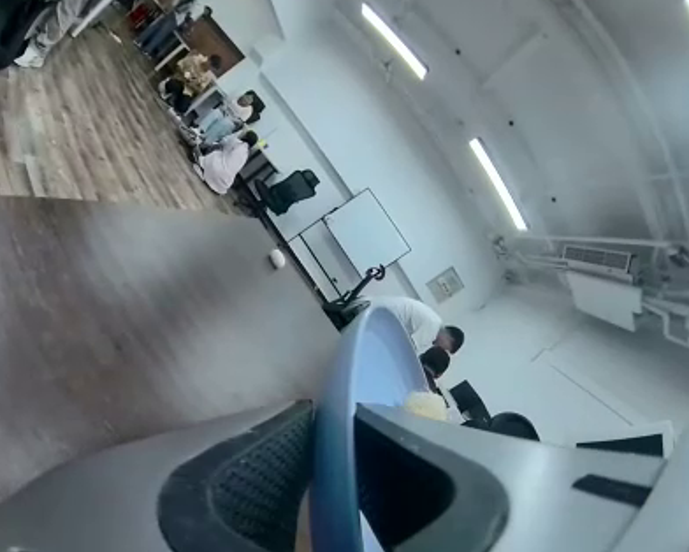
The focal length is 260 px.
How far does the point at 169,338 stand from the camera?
306 millimetres

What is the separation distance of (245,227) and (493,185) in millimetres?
3771

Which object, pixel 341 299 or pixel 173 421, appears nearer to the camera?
pixel 173 421

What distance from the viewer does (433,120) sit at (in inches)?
143.53

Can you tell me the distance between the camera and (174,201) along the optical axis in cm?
193.5

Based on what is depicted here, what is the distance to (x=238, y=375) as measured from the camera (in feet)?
1.28

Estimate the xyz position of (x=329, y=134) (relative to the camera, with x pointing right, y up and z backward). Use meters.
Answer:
(-0.216, 2.265, -3.912)

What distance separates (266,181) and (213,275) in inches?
149.31

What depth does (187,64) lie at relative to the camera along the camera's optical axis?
2694 millimetres

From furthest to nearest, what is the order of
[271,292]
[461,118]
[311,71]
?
[311,71] → [461,118] → [271,292]

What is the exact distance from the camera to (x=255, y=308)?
58.1 centimetres

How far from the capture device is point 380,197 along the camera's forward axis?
406.9 cm

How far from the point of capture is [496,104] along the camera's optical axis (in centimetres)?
257.0

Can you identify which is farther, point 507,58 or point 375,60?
point 375,60

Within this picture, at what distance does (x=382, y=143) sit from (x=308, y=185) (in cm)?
142.3

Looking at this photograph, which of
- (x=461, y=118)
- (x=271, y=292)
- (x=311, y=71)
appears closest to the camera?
(x=271, y=292)

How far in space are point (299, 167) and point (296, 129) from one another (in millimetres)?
663

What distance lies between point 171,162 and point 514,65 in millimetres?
3632

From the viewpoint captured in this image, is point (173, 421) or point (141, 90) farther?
point (141, 90)

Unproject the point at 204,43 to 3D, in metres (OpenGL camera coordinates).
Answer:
(-2.452, 4.247, -3.444)

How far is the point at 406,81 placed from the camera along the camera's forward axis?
3.47 m

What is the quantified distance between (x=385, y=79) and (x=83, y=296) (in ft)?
16.07

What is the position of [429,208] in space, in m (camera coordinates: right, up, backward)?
(1.376, 1.083, -4.104)
